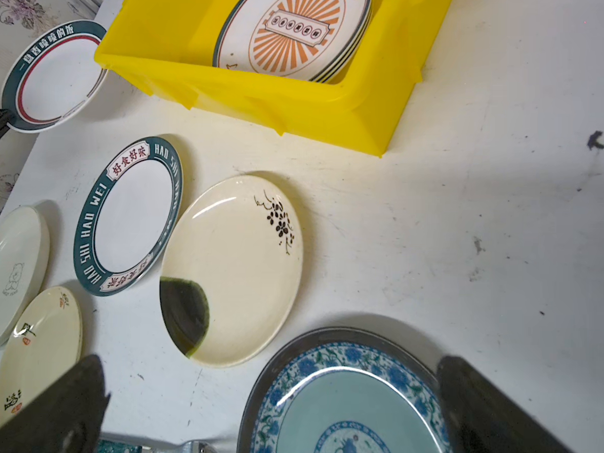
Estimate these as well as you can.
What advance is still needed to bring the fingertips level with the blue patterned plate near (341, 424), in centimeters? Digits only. 6.7
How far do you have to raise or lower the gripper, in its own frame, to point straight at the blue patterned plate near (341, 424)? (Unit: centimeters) 14.3 down
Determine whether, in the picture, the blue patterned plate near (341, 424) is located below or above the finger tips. below
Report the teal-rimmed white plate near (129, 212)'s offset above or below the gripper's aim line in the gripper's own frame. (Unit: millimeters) 137 down
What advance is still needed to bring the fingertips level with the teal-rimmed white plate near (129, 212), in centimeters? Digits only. 29.5
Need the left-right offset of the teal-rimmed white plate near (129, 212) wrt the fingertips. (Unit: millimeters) 163 left
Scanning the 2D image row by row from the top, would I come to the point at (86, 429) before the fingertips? no
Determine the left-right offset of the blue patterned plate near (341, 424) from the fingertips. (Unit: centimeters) 4.8 right
